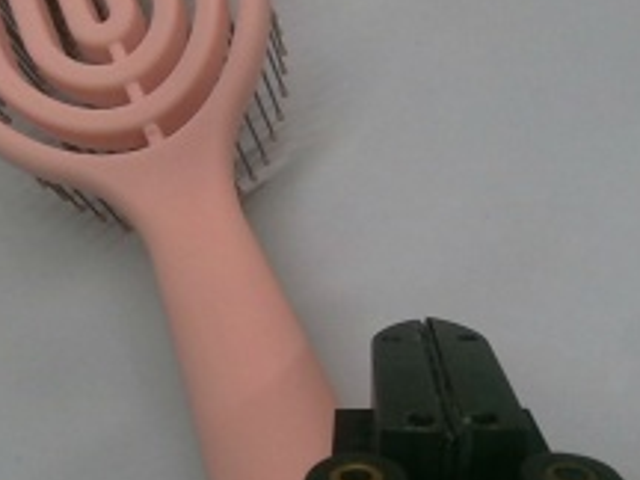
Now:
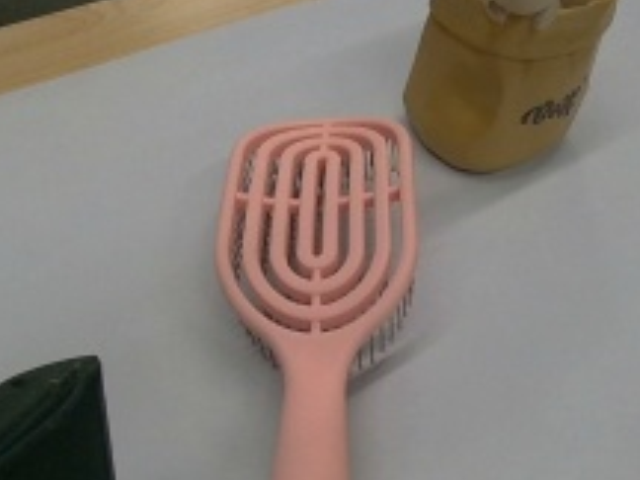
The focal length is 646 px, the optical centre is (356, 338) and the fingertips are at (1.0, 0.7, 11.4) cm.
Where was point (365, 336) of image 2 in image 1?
[236, 113]
